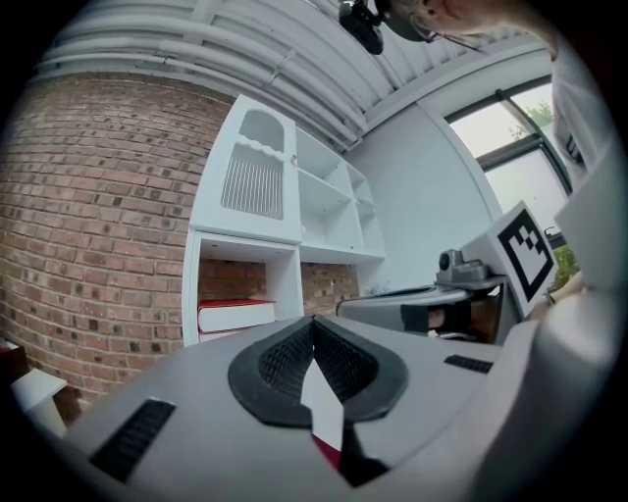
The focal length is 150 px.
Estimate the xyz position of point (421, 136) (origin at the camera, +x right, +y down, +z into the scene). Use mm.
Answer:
(890, -903, 871)

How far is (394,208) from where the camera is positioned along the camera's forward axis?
3.081 ft

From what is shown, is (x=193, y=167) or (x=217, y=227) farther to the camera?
(x=193, y=167)

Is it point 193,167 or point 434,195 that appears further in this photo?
point 434,195

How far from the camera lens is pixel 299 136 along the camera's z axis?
2.235 feet

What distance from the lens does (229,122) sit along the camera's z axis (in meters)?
0.367

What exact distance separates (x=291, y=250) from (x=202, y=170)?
0.622m

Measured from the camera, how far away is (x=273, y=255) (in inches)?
18.96

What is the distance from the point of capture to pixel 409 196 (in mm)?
882

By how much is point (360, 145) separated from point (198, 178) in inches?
59.57

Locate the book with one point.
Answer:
(329, 452)

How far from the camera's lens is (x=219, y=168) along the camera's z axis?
32.4 cm

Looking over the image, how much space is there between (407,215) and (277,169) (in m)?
0.853

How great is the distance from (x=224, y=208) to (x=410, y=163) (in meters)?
1.263

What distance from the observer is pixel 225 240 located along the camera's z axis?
1.037 feet

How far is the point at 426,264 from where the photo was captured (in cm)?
72.9

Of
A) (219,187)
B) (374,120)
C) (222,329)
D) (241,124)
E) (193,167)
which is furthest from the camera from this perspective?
(374,120)

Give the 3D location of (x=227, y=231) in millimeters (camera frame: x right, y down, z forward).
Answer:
(-198, -35, 315)
